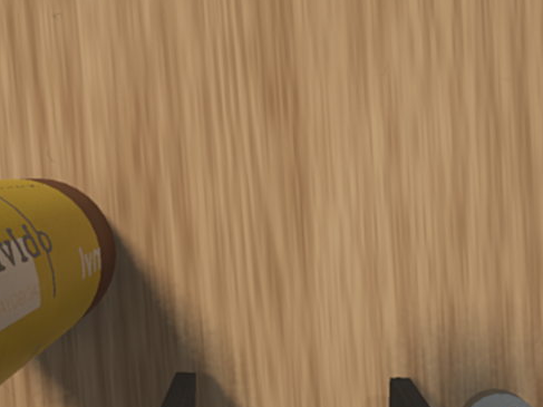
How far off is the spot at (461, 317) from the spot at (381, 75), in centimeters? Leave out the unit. 8.1
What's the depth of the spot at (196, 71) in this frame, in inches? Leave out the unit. 6.3
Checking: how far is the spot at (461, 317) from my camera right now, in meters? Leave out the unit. 0.166
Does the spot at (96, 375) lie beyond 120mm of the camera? yes
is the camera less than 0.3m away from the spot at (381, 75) yes
